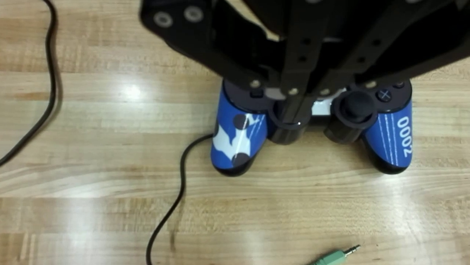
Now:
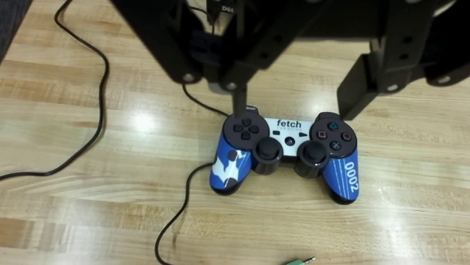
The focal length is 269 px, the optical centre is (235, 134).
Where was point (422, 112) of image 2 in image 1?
out of view
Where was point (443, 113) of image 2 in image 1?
out of view
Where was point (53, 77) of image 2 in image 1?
out of view
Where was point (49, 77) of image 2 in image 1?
out of view
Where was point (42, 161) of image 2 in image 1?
out of view
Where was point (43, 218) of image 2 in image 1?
out of view
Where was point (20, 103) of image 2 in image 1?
out of view
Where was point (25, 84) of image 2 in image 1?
out of view
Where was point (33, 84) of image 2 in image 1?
out of view
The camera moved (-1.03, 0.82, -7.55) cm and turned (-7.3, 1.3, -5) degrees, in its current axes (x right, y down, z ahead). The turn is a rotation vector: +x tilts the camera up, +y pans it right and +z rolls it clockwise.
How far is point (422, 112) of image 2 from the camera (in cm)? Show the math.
Same point in image 1: out of view, so can't triangulate
Estimated depth ≈ 27.5 cm
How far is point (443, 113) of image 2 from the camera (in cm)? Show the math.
Same point in image 1: out of view, so can't triangulate
Estimated depth ≈ 27.5 cm
